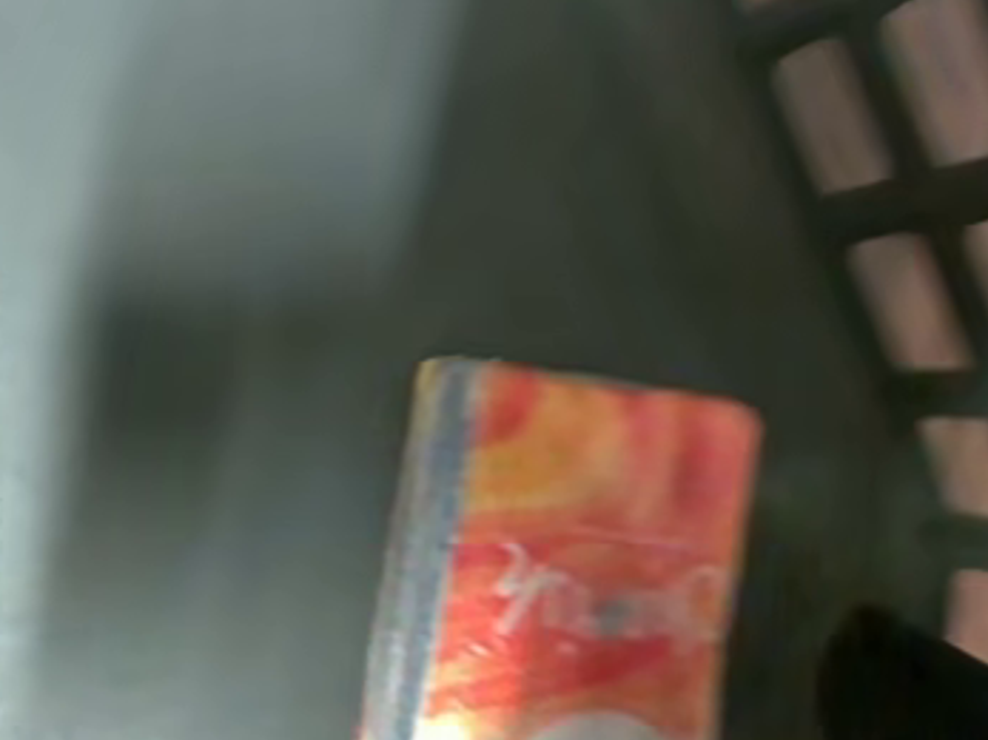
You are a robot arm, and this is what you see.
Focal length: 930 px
gripper-frame in-plane TCP move to the orange packet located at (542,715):
25 mm to the right / 39 mm down
the orange packet distance along gripper axis:
26 mm
